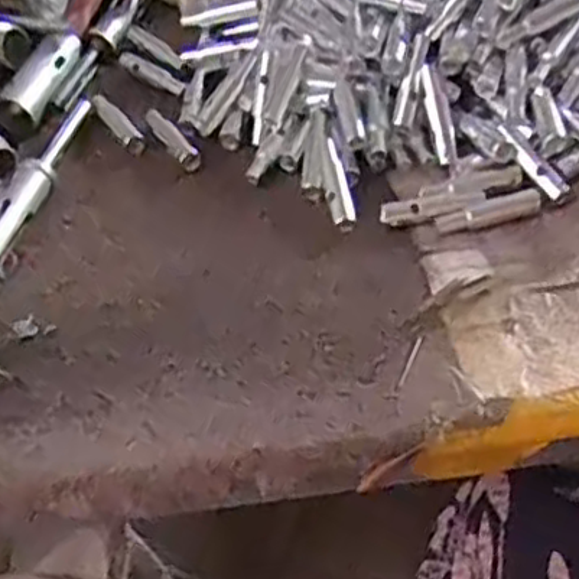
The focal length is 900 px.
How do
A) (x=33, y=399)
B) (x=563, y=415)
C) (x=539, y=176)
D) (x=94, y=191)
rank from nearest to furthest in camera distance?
(x=563, y=415) < (x=33, y=399) < (x=539, y=176) < (x=94, y=191)

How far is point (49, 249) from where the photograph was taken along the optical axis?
0.457 m

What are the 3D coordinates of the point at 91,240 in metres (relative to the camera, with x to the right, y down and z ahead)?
(-0.097, -0.024, 0.457)

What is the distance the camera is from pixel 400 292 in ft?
1.326

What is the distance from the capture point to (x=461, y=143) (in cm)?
45.9

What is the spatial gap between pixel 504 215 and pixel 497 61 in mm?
89

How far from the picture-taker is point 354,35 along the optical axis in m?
0.474

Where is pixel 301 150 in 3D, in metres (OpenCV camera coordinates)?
(0.007, -0.071, 0.470)

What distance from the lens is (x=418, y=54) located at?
1.531 feet

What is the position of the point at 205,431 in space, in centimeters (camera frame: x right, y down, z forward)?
(-3.4, 5.8, 36.8)

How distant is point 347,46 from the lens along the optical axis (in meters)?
0.480

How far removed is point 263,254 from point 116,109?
5.62 inches

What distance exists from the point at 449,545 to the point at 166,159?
25.6 centimetres

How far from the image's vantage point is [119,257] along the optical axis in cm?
44.6

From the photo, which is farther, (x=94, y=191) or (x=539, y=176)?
(x=94, y=191)

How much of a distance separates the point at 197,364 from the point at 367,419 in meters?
0.080

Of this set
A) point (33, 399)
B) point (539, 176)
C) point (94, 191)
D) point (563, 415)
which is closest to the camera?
point (563, 415)

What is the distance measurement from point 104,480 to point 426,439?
0.424 ft

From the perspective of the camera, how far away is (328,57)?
0.489 metres

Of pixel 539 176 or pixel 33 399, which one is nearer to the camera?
pixel 33 399

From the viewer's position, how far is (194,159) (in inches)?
18.98

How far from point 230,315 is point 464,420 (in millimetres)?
118
